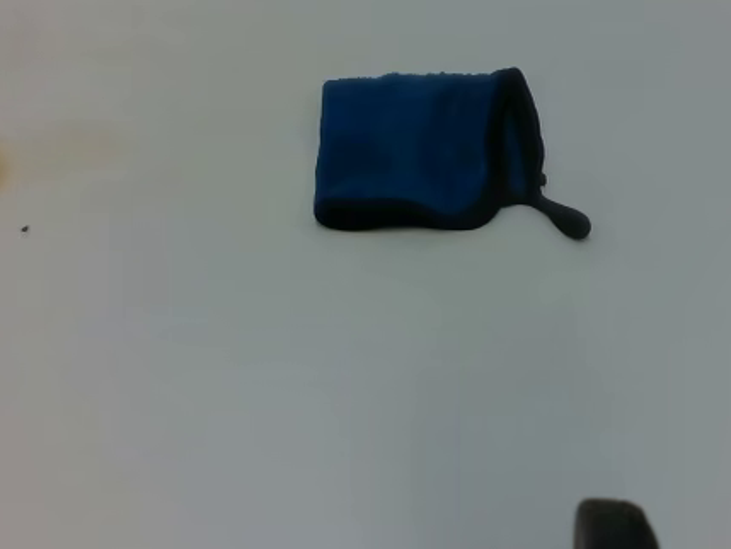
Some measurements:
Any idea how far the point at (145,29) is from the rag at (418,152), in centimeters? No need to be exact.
About 21 centimeters apart.
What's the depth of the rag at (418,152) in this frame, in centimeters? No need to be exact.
58 centimeters.
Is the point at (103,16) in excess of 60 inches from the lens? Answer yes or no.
No
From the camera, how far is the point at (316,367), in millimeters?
Somewhere near 520 millimeters.
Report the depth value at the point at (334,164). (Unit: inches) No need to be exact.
That's 23 inches.
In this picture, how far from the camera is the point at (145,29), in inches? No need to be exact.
About 26 inches.
